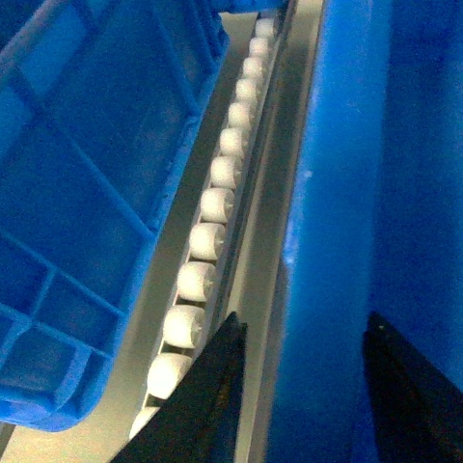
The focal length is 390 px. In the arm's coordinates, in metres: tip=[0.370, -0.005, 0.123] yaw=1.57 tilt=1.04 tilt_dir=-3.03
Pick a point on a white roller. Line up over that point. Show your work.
White roller: at (170, 367)
Going straight down, the gripper lands at: (305, 328)
Error right in the picture ≈ -0.114 m
Error up in the picture ≈ 0.024 m (as if seen from straight overhead; perspective puts the point's pixel below the landing spot)
Picture right, in the arm's axes = (cos(yaw), sin(yaw)) = (cos(1.57), sin(1.57)) = (0.001, 1.000)
Picture up, in the arm's axes = (-sin(yaw), cos(yaw)) = (-1.000, 0.001)
Move = error right * picture right + error up * picture up = -0.114 * (0.001, 1.000) + 0.024 * (-1.000, 0.001) = (-0.024, -0.114) m
Target = tip + move = (0.370, -0.005) + (-0.024, -0.114) = (0.346, -0.119) m
Distance to move = sqrt((-0.024)^2 + (-0.114)^2) = 0.116 m
Lined up before the move (within 0.02 m)? 0.116 >= 0.02, so no
